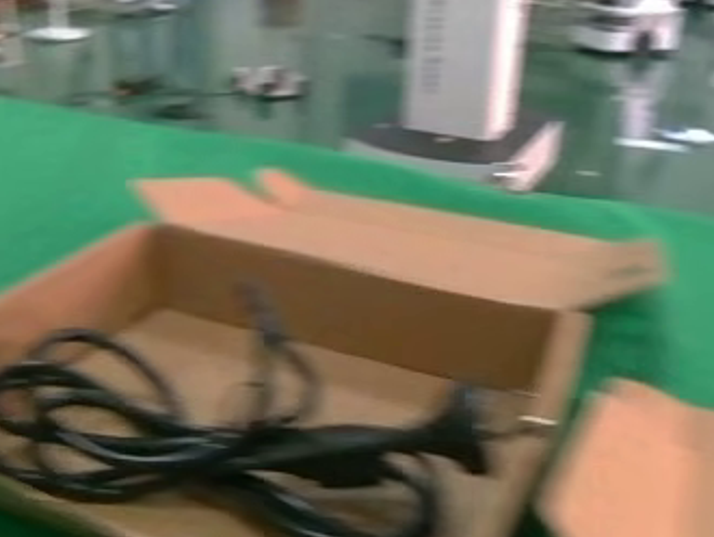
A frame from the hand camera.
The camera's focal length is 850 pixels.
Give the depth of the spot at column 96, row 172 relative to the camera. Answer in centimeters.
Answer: Estimated at 72.5 centimeters.
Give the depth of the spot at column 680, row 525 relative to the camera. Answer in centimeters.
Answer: Estimated at 30.9 centimeters.
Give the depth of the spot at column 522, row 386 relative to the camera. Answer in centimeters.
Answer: Estimated at 43.2 centimeters.
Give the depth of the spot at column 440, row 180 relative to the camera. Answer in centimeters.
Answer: Estimated at 71.7 centimeters.
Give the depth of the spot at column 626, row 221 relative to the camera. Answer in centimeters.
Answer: Estimated at 65.9 centimeters.
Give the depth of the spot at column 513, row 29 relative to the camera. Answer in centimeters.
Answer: Estimated at 251.1 centimeters.
